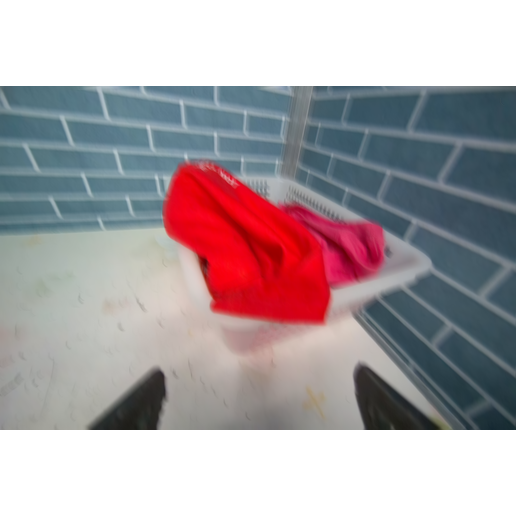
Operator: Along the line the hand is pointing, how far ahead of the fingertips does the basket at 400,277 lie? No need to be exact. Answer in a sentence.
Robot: I'd say 10 centimetres.
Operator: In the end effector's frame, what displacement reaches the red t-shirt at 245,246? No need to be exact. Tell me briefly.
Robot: Estimate: 1 centimetre left, 2 centimetres up and 10 centimetres forward.
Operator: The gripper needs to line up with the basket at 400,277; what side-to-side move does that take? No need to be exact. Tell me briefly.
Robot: Approximately 14 centimetres right.
